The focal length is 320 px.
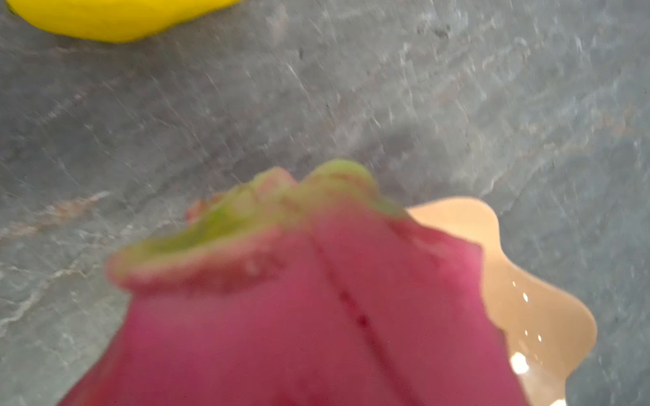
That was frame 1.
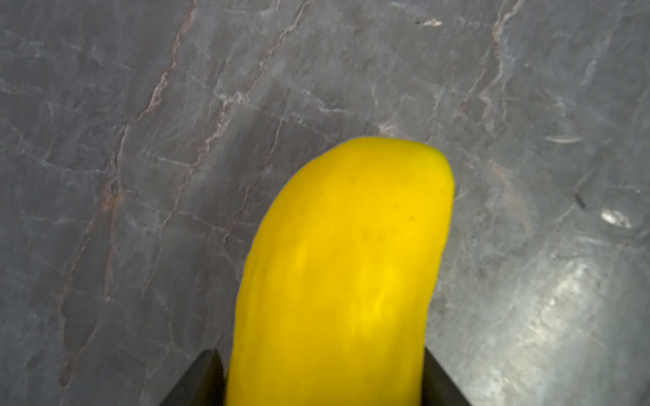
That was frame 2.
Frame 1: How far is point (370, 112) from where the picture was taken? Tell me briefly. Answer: Approximately 228 millimeters.
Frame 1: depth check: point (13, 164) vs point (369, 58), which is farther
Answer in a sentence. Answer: Point (369, 58) is further.
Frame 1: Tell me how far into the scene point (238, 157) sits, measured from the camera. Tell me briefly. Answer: Looks like 203 millimeters.
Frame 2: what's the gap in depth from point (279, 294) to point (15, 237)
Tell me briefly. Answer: Close to 45 millimeters.
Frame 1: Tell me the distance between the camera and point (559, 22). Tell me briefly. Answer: Depth: 275 millimeters.
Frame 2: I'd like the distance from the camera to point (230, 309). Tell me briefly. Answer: 121 millimeters from the camera.
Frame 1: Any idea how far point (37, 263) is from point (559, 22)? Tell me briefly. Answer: Estimated: 408 millimeters.
